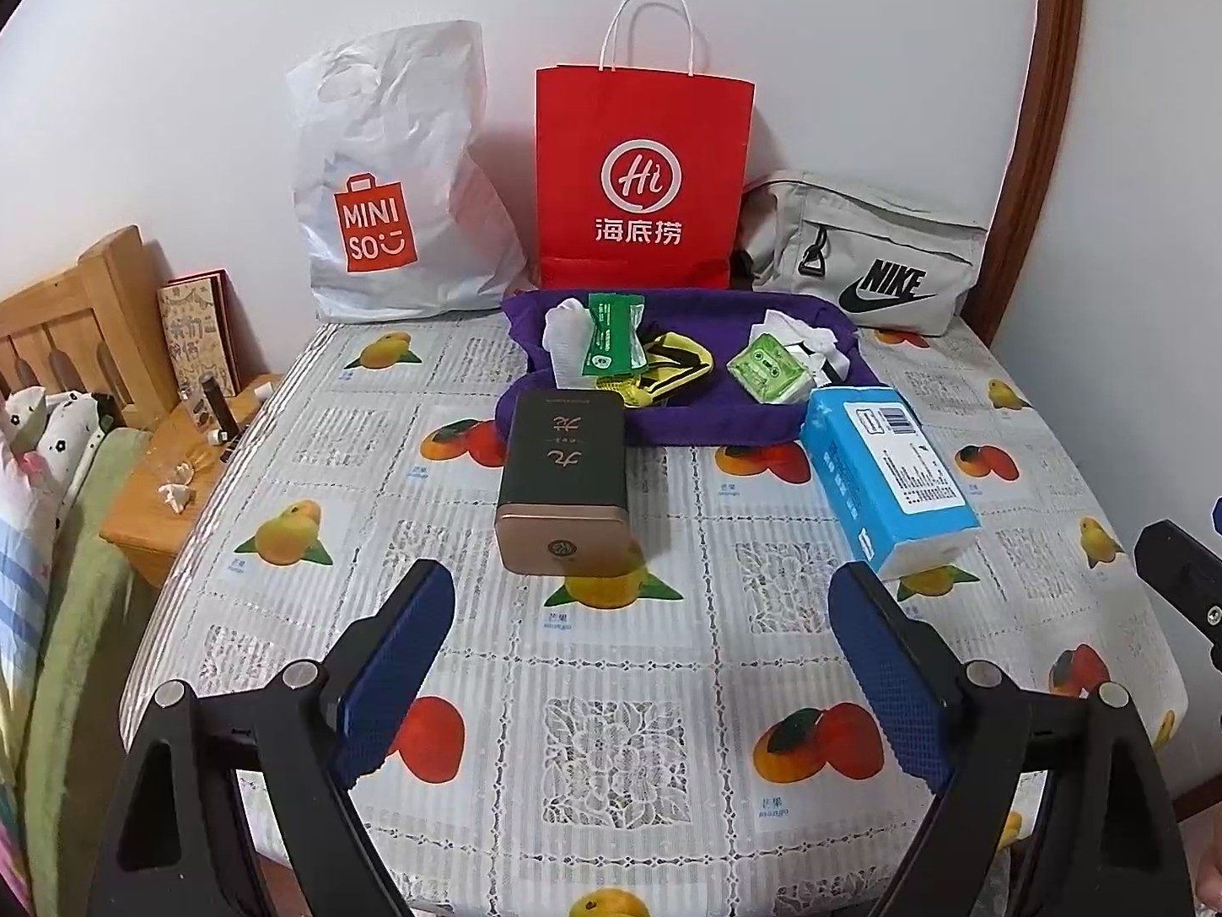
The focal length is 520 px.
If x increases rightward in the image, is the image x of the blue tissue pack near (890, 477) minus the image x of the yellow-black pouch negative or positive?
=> Positive.
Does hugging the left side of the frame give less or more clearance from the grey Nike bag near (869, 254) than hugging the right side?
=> More.
